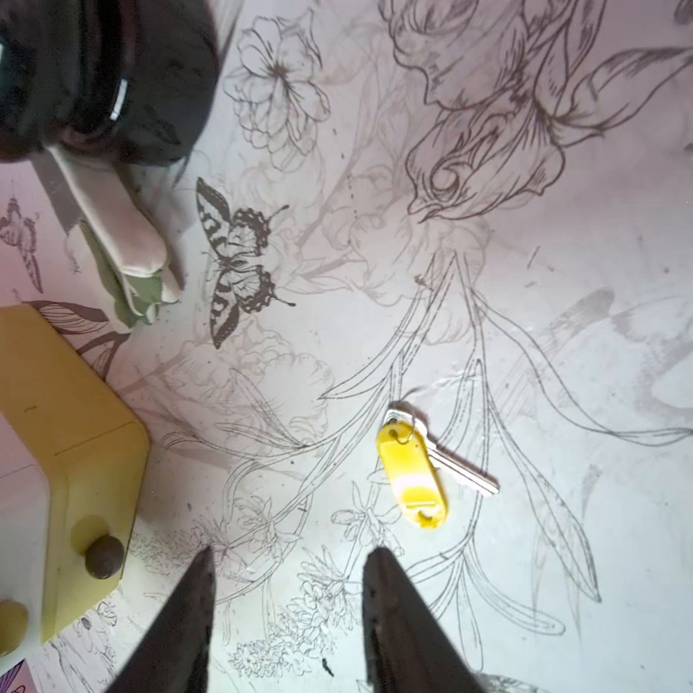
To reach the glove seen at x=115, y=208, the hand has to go left.
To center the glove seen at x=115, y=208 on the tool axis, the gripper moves 9.4 cm left and 5.5 cm up.
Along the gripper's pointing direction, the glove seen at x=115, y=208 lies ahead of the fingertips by 15.3 cm.
